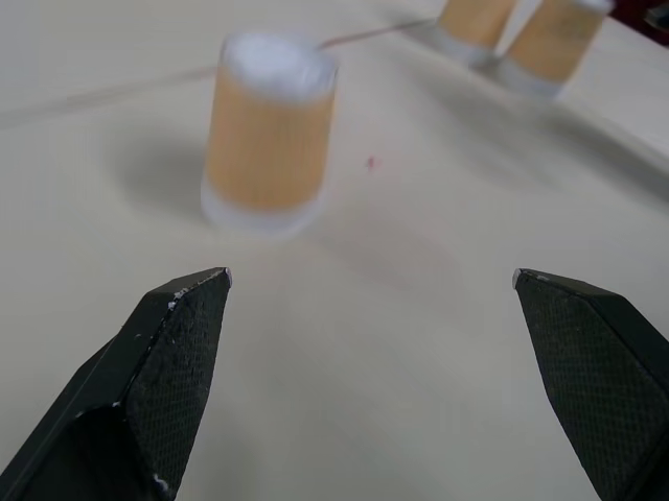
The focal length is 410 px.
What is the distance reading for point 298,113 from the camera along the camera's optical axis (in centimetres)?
18.0

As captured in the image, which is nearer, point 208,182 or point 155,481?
point 155,481

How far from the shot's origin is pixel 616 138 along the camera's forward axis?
407mm

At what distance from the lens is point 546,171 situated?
1.111ft

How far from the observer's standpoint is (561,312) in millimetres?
82

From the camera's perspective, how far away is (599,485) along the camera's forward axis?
7.0 cm

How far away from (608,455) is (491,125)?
0.347 m

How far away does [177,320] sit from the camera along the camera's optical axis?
0.072m

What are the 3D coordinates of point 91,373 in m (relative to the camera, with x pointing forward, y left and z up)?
(0.060, 0.036, -0.018)

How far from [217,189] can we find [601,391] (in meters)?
0.182

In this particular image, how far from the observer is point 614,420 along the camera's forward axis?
0.067 metres

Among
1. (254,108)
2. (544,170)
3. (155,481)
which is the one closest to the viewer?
(155,481)

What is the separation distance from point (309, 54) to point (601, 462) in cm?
18.9

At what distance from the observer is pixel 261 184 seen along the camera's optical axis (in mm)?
203

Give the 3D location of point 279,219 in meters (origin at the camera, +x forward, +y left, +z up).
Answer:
(0.224, 0.030, 0.017)

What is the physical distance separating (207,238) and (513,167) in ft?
0.809

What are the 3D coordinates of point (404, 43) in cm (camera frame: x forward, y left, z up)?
(42.9, -7.3, 21.9)

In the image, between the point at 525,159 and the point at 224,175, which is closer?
the point at 224,175

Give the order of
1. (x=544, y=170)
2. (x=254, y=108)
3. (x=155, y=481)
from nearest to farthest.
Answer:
(x=155, y=481)
(x=254, y=108)
(x=544, y=170)

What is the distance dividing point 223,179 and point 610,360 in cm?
17.7

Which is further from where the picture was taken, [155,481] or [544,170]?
[544,170]

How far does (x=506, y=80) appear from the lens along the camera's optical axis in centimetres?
40.7

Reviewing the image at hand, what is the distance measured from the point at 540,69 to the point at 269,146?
1.071ft
